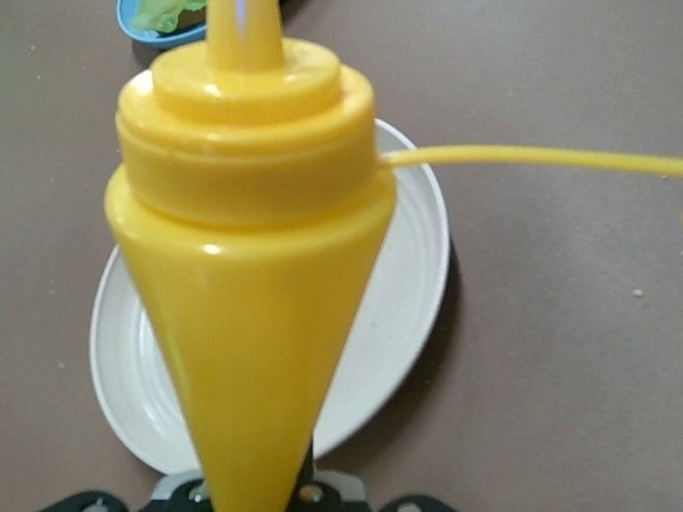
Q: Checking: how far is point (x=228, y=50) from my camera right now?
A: Point (x=228, y=50) sits about 3.4 inches away.
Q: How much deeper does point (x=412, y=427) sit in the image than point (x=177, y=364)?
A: 6.1 inches behind.
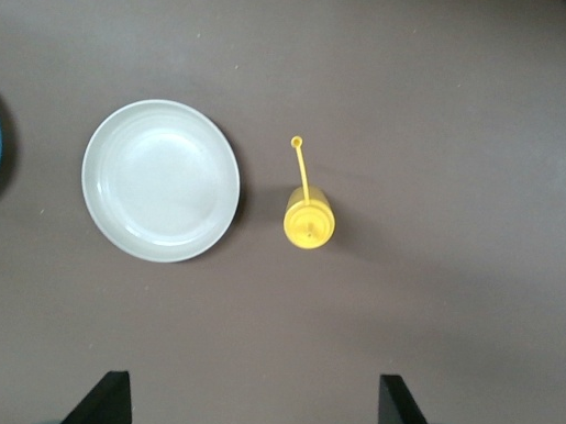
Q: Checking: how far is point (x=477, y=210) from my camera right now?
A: Point (x=477, y=210) sits about 20.6 inches away.
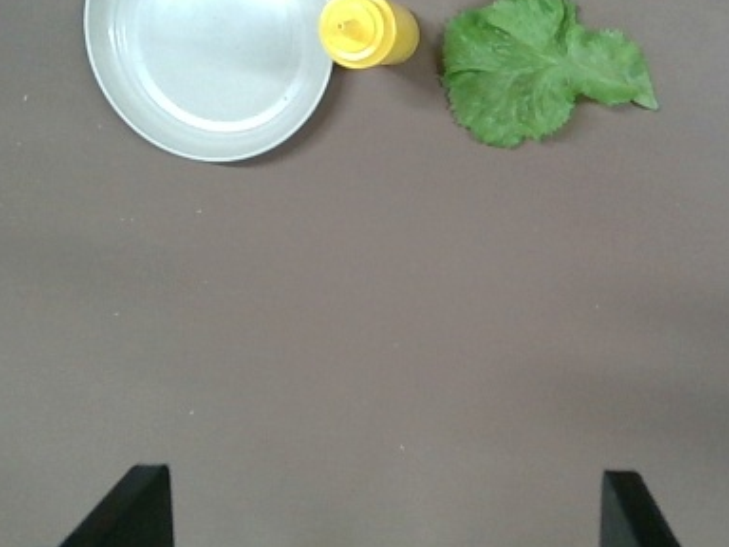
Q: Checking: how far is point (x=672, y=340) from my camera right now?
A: Point (x=672, y=340) sits about 23.5 inches away.
